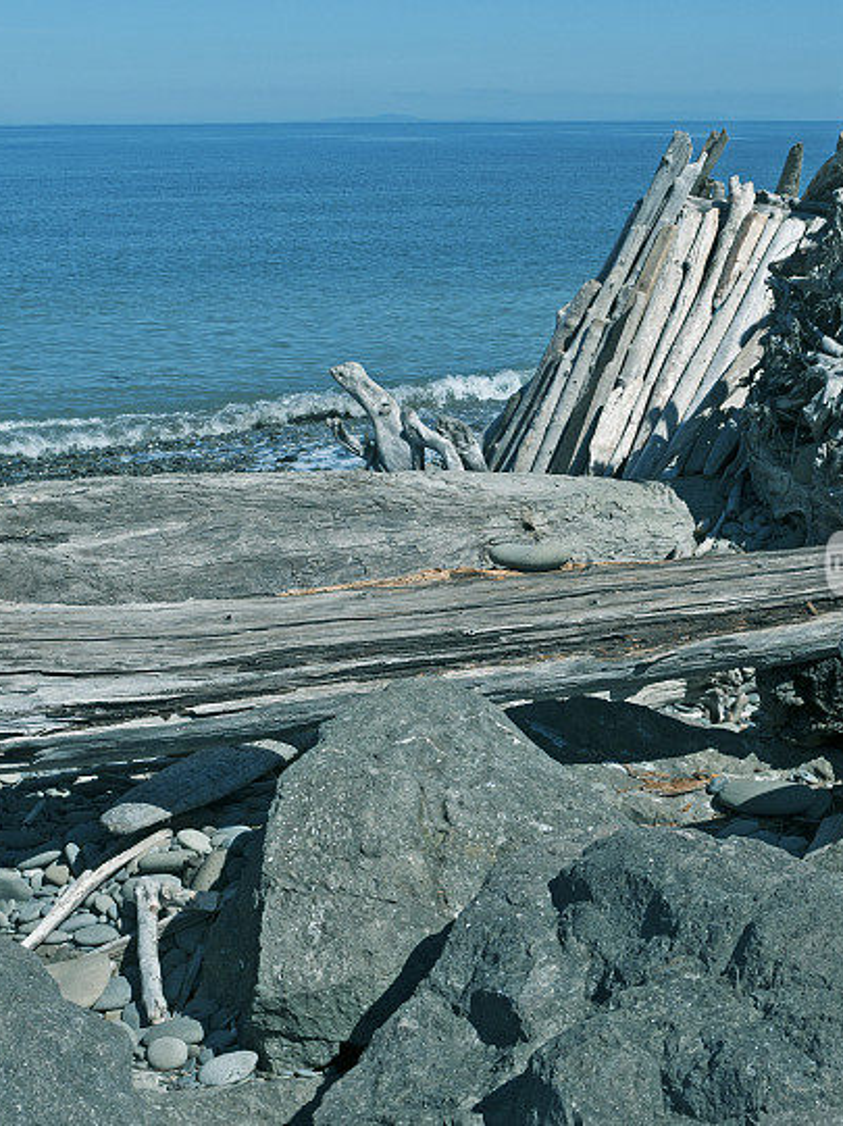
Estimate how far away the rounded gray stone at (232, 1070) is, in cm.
354.7
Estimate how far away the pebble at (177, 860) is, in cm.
466.0
